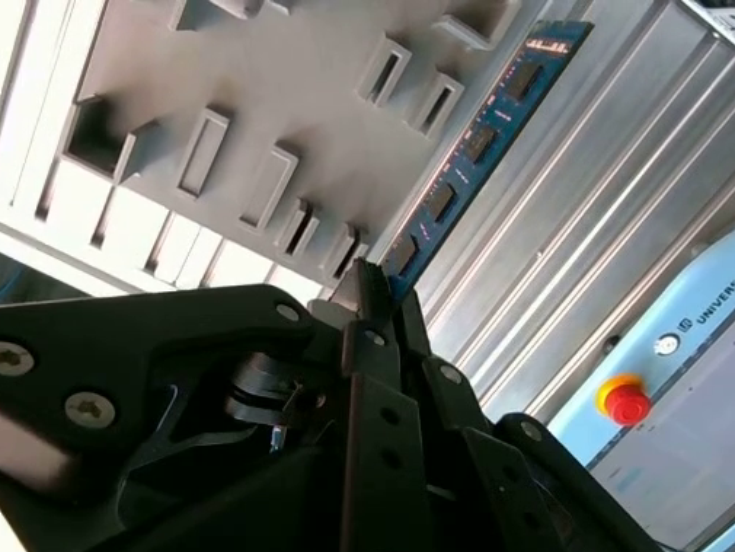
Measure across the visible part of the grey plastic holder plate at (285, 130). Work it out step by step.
True size ~ 22.8 cm
Edge pixels: (66, 142), (444, 142)
Apparent size = 444 - 66 = 378 px
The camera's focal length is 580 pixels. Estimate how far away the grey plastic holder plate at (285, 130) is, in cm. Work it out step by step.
Depth = focal length * true size / apparent size = 580 * 22.8 / 378 = 35.0 cm
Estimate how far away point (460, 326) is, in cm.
43.6
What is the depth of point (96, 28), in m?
0.335
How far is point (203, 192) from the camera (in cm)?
37.8
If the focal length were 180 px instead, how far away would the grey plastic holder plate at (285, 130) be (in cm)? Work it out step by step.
Depth = focal length * true size / apparent size = 180 * 22.8 / 378 = 10.9 cm
